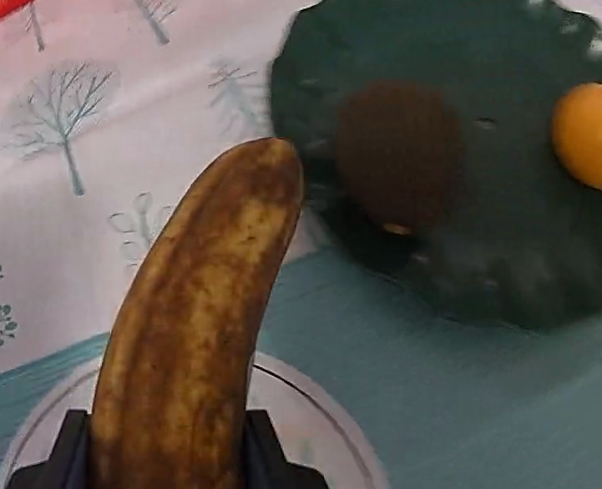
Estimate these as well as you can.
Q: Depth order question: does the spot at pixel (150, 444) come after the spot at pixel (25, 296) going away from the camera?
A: no
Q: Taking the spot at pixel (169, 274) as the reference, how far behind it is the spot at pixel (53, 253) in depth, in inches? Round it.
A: approx. 6in
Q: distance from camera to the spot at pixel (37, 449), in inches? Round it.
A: approx. 9in
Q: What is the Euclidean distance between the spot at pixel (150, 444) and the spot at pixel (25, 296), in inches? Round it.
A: approx. 8in
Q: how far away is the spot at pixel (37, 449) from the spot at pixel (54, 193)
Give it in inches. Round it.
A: approx. 6in
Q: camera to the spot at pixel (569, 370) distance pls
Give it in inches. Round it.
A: approx. 9in
